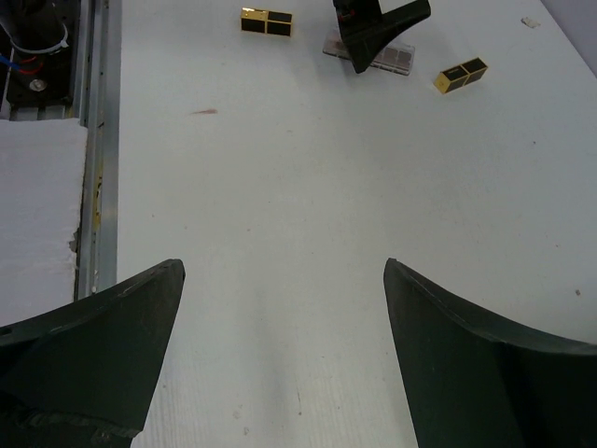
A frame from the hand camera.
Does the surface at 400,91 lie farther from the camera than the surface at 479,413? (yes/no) yes
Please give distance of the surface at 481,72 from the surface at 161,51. Approximately 17.7 inches.
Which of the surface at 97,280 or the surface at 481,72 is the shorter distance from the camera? The surface at 97,280.
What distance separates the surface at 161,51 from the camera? Looks like 19.5 inches.
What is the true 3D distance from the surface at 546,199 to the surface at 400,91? They're about 9.2 inches apart.
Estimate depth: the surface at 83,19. The depth is 20.0 inches.
